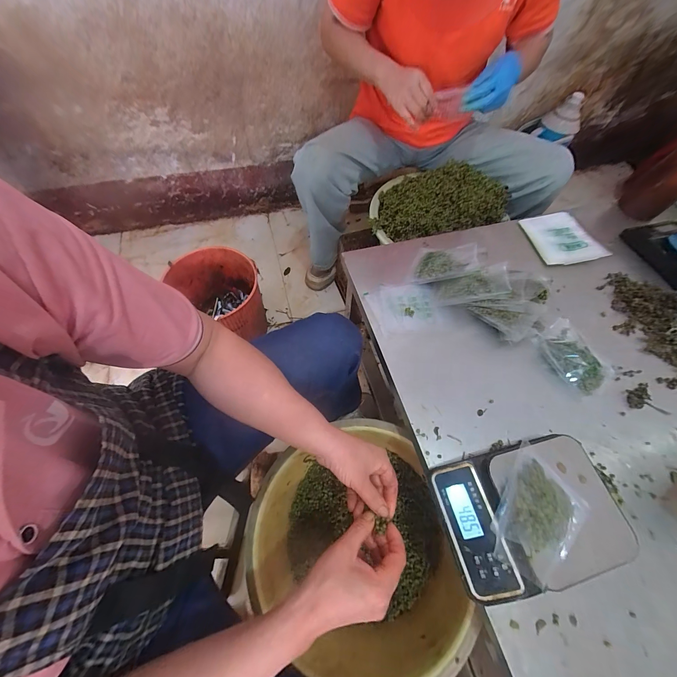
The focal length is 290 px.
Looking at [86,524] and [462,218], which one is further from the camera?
[462,218]

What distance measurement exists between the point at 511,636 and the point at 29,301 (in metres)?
0.569

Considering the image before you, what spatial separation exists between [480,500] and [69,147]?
154.3 centimetres

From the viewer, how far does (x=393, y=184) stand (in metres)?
0.883

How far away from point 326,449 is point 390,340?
0.790 feet

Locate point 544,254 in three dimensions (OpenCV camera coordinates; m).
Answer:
(0.448, -0.183, 0.624)

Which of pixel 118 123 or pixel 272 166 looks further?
pixel 272 166

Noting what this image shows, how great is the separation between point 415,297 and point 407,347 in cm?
10.9

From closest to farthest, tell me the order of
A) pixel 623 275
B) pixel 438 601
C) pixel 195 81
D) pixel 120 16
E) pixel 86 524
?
pixel 86 524 < pixel 438 601 < pixel 623 275 < pixel 120 16 < pixel 195 81

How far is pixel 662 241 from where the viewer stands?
636mm

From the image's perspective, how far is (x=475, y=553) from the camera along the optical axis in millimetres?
357

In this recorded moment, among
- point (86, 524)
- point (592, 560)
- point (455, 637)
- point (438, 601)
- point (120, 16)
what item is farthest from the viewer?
point (120, 16)

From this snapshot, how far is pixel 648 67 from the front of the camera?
1358 millimetres

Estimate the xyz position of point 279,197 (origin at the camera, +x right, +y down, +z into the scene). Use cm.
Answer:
(-28.1, -66.5, 136.1)

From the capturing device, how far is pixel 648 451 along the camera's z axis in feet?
1.500

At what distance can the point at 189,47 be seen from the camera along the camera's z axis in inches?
33.72

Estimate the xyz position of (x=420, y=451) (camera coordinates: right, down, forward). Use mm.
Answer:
(123, 170, 431)

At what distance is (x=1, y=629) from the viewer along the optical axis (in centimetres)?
16.6

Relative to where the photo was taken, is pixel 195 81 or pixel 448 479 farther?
pixel 195 81

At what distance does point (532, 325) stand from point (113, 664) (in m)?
0.689

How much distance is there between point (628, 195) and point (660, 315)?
379 mm

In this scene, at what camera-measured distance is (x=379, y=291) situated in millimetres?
573

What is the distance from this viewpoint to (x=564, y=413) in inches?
18.76
